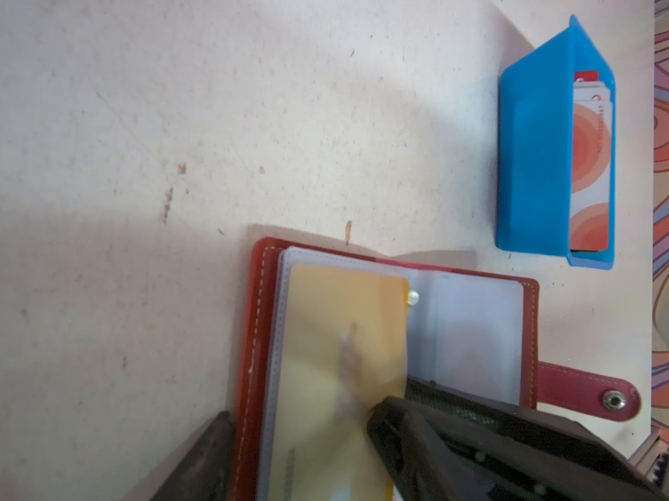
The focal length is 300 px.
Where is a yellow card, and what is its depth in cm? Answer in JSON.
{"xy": [344, 322], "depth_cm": 10.7}
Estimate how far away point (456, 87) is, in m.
0.171
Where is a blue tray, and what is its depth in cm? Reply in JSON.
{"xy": [535, 118], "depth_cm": 17.6}
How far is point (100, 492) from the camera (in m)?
0.079
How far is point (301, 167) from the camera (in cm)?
11.2
